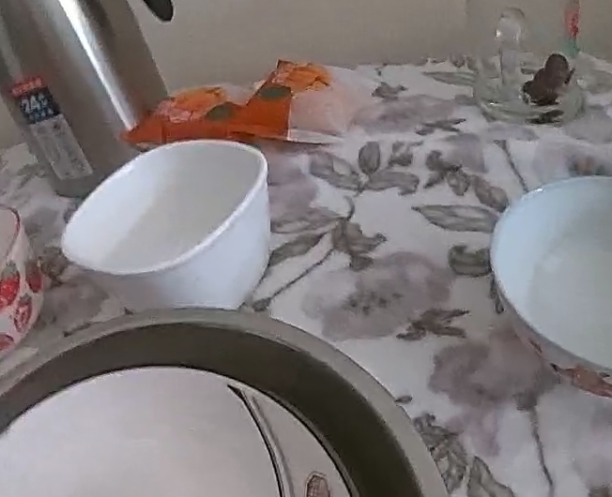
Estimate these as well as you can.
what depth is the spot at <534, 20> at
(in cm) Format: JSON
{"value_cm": 34.3}
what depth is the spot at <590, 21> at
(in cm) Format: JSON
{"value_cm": 48.4}
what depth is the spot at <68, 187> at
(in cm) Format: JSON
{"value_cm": 45.9}
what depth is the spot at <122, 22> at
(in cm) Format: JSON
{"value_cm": 41.5}
